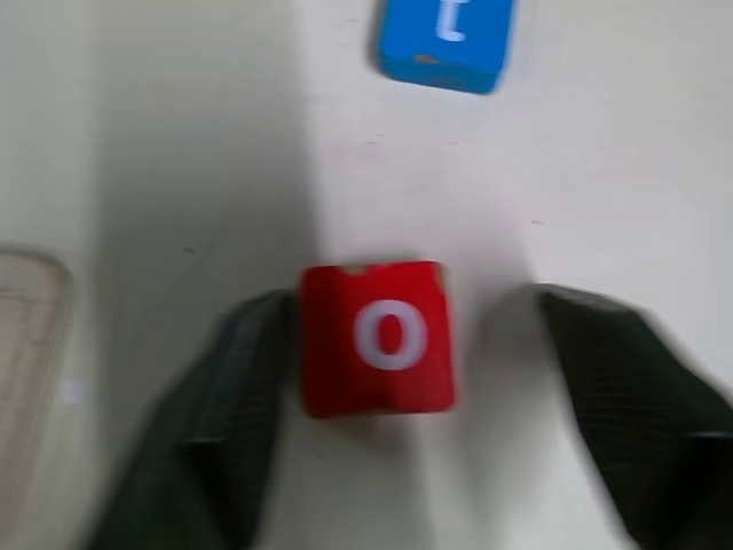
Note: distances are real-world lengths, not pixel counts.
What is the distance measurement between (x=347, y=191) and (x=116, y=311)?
6.4 centimetres

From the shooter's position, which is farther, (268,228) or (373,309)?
(268,228)

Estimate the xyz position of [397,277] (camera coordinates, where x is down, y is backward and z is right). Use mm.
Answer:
(1, -92, 8)

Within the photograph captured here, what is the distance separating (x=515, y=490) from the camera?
0.337ft

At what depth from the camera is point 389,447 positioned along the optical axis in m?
0.104

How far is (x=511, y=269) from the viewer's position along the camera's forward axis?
0.366 ft

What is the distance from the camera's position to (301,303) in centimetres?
9.3

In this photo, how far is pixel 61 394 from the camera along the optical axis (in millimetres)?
103

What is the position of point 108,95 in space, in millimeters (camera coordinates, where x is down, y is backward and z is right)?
(-48, -121, -68)

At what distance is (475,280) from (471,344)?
0.052 ft

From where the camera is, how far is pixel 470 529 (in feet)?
0.333

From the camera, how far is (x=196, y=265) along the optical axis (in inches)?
4.42

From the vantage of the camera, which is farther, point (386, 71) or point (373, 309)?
point (386, 71)

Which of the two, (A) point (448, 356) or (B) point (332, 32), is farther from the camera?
(B) point (332, 32)

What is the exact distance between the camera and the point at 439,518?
0.334 feet

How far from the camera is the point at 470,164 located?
0.118 metres

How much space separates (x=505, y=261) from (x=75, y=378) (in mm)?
107

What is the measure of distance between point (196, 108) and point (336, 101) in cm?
3.8

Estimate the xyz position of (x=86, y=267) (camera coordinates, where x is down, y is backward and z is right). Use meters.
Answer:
(-0.002, -0.110, -0.067)
